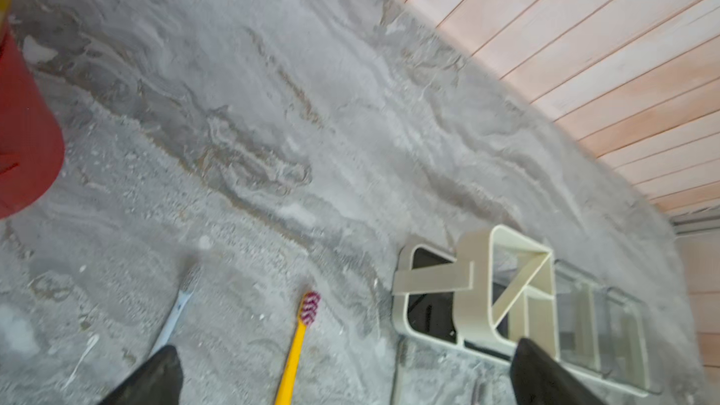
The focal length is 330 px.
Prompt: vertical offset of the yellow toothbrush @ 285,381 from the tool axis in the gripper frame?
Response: The gripper should go 6.4 in down.

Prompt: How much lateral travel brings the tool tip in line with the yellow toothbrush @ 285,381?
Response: From here, 1.8 in to the left.

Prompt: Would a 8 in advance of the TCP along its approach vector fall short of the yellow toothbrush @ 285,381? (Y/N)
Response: N

